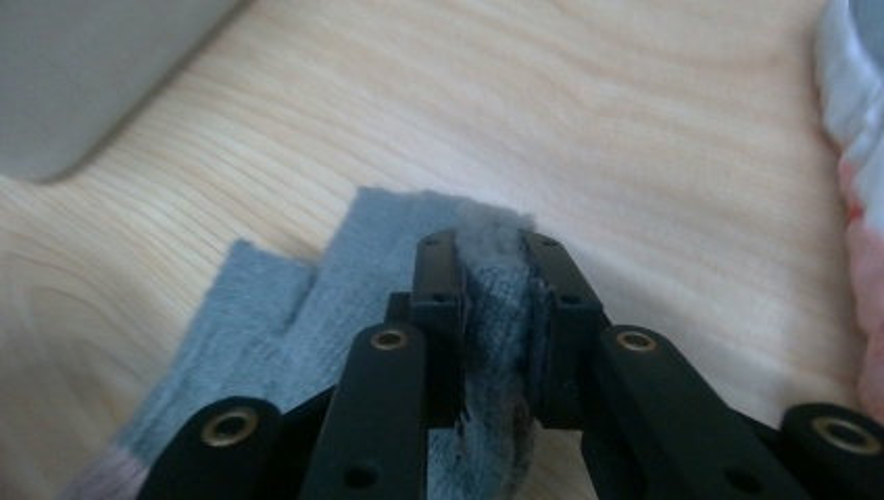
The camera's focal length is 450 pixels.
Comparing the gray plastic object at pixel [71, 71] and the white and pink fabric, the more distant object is the gray plastic object.
